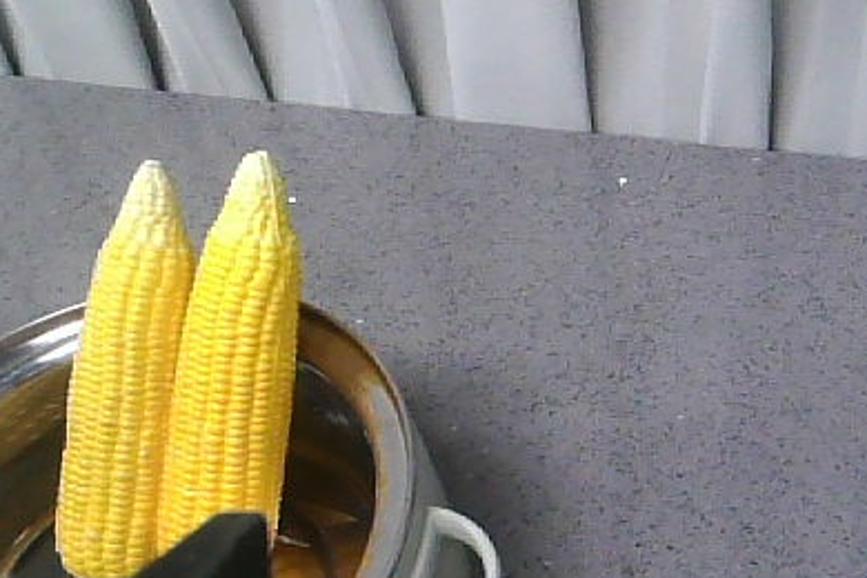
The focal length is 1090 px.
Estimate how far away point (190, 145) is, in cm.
77.6
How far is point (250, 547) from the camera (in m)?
0.109
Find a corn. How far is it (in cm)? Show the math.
Location: (118, 399)
Edge pixels: (74, 365), (171, 378)
Apparent size = sqrt((171 - 74)**2 + (378 - 365)**2) = 98 px
Real size ~ 3.9 cm
Distance = focal length * real size / apparent size = 1090 * 3.9 / 98 = 43.4 cm
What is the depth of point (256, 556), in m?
0.111
